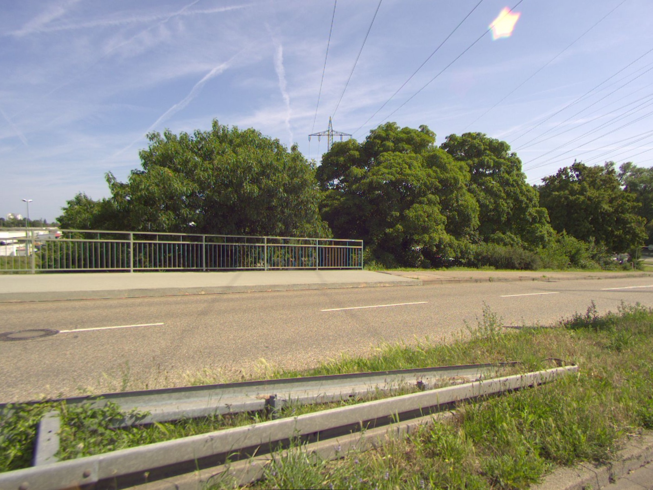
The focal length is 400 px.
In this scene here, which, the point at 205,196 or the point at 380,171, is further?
the point at 380,171

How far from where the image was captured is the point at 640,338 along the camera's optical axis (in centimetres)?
609

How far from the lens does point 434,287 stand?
48.8 ft

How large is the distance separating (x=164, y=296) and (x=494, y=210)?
83.6 ft

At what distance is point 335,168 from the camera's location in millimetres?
27546

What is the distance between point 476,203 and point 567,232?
16.3m

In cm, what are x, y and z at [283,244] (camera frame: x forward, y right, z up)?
(1768, -190, 3)

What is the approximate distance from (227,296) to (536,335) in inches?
294

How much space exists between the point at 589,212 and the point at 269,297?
1524 inches

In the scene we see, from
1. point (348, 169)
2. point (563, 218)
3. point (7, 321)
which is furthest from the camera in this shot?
point (563, 218)

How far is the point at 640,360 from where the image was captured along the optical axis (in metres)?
4.95

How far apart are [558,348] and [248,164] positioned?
1033cm

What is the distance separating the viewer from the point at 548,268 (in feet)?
97.8

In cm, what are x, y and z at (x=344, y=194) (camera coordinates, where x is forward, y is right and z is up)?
(2613, 114, 310)

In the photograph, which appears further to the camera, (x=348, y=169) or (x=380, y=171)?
(x=348, y=169)

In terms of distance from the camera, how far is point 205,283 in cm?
1159

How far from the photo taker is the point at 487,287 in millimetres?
15150

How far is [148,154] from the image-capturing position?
45.7 ft

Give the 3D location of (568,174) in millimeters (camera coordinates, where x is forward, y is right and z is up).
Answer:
(44270, 25859, 7233)

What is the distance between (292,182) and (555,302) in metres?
8.48

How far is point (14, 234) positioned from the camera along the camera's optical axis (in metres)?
10.4

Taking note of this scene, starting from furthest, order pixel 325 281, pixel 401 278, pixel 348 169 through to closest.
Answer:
pixel 348 169 → pixel 401 278 → pixel 325 281

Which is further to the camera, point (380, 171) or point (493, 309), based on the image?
point (380, 171)
